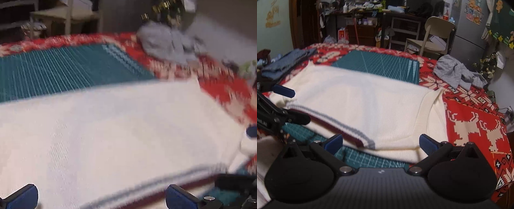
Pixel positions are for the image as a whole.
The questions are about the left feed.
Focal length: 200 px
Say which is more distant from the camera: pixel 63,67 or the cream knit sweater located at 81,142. pixel 63,67
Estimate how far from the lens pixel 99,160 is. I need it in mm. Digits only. 201
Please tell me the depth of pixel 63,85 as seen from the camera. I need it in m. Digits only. 0.324
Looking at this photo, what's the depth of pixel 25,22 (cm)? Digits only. 157.3
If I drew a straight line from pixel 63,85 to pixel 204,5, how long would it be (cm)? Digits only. 145.5
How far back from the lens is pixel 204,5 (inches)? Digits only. 53.6
